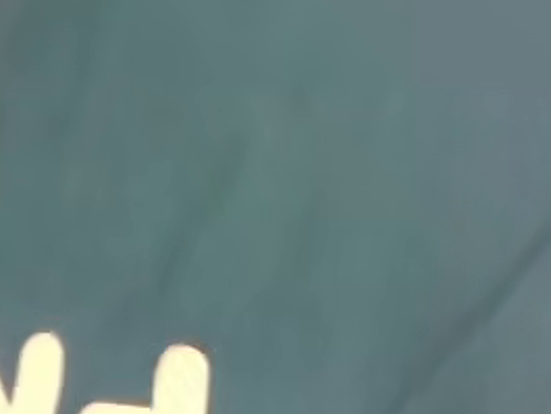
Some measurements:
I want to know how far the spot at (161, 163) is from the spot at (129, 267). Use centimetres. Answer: 2.7
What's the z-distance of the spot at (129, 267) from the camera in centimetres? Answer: 30.4
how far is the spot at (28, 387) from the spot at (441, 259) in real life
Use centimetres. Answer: 10.3
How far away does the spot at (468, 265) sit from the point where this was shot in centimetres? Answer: 28.6
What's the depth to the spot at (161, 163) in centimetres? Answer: 31.1
